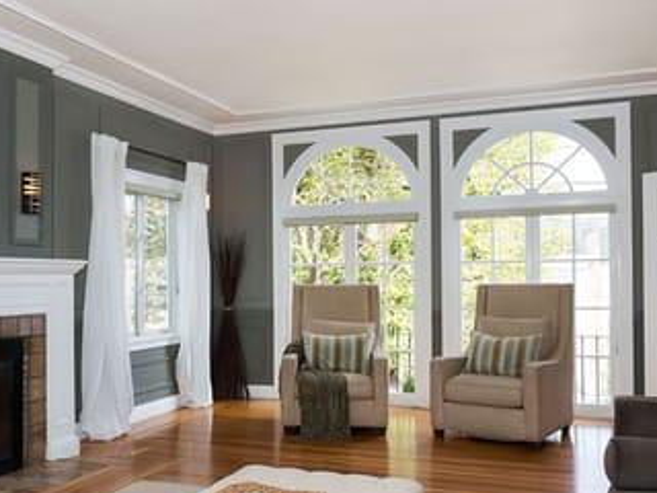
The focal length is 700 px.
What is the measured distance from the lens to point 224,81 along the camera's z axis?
556cm

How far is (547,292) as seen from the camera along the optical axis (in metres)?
5.46

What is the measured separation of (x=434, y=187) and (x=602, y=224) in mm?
1432

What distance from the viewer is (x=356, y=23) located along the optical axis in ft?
14.4

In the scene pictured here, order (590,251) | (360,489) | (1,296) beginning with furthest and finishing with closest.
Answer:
(590,251), (1,296), (360,489)

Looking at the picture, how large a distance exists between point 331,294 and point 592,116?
2.62 meters

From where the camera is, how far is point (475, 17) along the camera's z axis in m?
4.31

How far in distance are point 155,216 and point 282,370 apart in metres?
1.95

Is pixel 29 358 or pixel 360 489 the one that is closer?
pixel 360 489

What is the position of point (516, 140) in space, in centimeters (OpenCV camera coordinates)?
(162, -91, 624)

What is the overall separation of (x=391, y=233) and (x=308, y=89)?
1588 mm

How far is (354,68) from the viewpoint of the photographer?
529 cm

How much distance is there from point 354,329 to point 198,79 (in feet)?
7.69

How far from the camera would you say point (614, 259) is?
5.94 m

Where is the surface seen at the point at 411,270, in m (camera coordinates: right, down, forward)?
(0.76, 0.22, 6.51)

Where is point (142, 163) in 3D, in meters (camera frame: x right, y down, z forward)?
(-1.59, -0.71, 5.94)

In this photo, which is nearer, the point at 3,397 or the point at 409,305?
the point at 3,397

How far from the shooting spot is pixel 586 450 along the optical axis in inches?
190

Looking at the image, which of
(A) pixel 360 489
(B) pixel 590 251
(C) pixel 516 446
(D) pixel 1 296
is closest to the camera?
(A) pixel 360 489

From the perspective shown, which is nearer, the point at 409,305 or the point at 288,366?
the point at 288,366

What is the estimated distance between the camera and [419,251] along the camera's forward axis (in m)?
6.40

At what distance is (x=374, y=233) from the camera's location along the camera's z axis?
6.65 m

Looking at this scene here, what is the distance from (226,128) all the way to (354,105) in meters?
1.43
